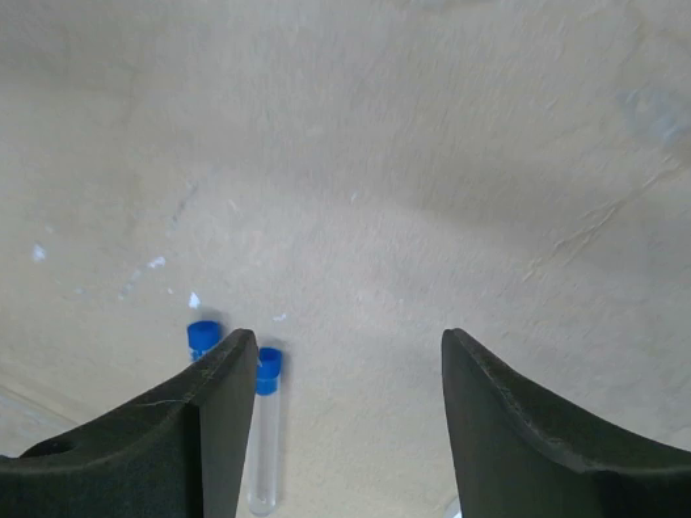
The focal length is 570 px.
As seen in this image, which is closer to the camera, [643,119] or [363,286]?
[643,119]

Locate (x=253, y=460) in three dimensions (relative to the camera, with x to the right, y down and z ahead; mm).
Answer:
(-42, 92, 257)

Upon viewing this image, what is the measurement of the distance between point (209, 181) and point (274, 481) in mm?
139

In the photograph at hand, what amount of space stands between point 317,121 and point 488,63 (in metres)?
0.061

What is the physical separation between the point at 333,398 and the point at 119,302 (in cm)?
10.0

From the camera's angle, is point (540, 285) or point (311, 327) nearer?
point (540, 285)

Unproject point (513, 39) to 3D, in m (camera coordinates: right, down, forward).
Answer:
(0.054, -0.070, 0.184)

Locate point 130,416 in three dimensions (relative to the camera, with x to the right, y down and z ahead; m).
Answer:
(-0.034, 0.025, 0.090)

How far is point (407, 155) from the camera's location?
20.2 cm

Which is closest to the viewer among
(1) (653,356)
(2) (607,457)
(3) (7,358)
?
(2) (607,457)

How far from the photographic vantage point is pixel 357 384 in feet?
0.770

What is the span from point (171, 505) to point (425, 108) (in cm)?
15.5

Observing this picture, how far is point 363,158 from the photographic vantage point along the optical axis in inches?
8.08

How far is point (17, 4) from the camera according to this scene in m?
0.212

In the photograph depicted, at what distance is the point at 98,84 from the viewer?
0.215 m

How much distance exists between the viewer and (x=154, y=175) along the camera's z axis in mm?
223

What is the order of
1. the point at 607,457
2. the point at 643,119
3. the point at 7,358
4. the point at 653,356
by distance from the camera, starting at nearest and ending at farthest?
the point at 607,457 < the point at 643,119 < the point at 653,356 < the point at 7,358

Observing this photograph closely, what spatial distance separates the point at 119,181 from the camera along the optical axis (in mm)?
226

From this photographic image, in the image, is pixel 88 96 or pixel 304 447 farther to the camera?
pixel 304 447

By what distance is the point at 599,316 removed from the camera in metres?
0.206

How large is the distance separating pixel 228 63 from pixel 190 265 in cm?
8.0

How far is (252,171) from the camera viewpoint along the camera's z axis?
0.214m

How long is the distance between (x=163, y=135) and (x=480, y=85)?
0.384 feet
